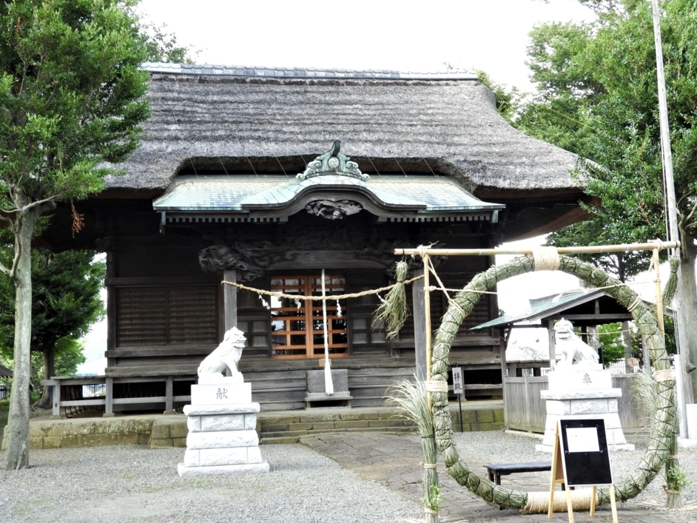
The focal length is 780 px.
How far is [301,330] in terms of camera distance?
15.2 metres

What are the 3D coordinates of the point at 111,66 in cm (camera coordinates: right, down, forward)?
(-318, -261, 1049)

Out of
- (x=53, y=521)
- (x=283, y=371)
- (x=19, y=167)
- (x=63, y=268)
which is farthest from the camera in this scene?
(x=63, y=268)

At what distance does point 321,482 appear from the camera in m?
8.42

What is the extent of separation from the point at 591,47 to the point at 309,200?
5223 millimetres

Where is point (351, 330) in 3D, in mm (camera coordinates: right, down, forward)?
(50, 1338, 15279)

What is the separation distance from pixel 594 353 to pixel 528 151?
575 cm

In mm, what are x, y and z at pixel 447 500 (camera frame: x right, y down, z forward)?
(905, 2190, 7218)

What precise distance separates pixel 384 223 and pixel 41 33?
6.41 m

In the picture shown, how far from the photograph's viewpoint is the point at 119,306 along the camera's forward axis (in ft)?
48.6

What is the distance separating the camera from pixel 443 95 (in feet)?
59.4

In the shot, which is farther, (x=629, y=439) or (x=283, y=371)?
(x=283, y=371)

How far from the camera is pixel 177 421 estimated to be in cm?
1252

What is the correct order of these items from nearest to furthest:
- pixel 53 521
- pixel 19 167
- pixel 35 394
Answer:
pixel 53 521 → pixel 19 167 → pixel 35 394

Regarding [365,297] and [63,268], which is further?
[63,268]

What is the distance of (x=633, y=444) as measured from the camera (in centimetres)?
1063

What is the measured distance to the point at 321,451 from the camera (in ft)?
35.9

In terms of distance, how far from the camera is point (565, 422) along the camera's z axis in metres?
6.18

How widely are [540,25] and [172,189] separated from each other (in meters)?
15.7

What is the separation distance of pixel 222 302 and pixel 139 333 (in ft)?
5.45

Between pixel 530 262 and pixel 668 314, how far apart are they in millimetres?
6093

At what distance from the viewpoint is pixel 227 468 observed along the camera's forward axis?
9240 mm

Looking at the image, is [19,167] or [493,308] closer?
[19,167]
